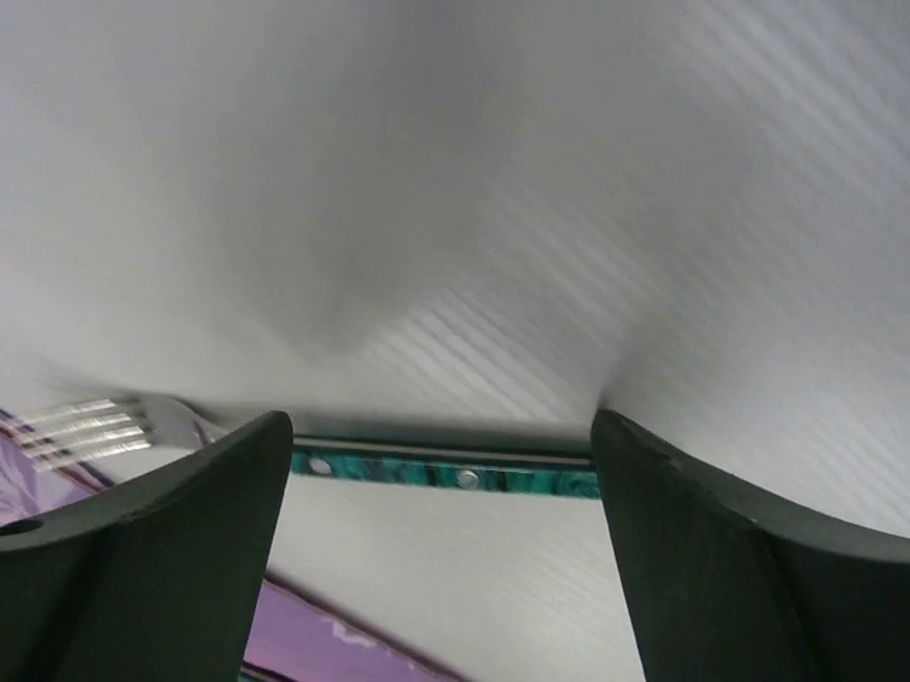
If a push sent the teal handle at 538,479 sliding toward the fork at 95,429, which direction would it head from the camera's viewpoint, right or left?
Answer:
left
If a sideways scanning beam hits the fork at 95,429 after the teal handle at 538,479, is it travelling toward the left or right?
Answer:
left
